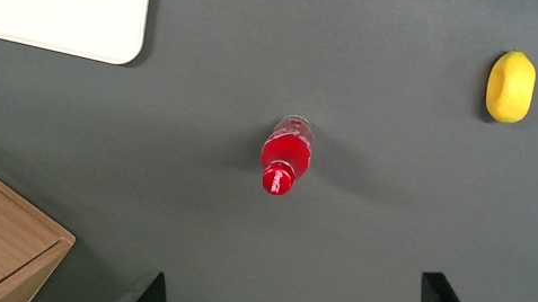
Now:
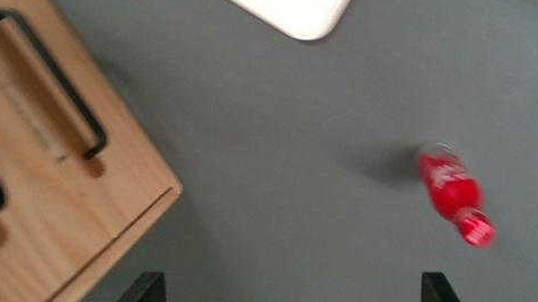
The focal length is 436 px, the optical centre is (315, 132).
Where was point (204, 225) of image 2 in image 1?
[110, 268]
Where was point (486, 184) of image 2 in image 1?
[350, 139]
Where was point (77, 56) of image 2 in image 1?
out of view
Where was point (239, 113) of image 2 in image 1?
[98, 150]
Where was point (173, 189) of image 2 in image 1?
[61, 242]
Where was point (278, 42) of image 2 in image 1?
[106, 73]
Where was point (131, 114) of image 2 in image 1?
[5, 184]
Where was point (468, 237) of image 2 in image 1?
[272, 187]
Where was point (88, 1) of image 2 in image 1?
out of view
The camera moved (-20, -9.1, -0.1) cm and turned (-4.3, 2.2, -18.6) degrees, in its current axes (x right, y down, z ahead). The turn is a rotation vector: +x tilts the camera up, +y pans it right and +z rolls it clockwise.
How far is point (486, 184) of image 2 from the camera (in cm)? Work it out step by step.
Match in image 1: (350, 139)
Lens distortion: small
Without the rotation = (350, 139) rotated by (4.3, -2.2, 18.6) degrees = (335, 115)
Shift in x = 335 - 486 = -151 px
Pixels from centre = 335 - 315 = 20 px
Depth = (focal length · move right - pixels from centre · move ahead) / shift = (436 · (-20) - 20 · (-0.1)) / (-151) = (-8720 - (-2)) / (-151) = -8718 / (-151) = 57.7 cm
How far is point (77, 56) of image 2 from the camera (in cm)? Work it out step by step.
Match in image 1: out of view, so can't triangulate
Estimated depth ≈ 53.5 cm
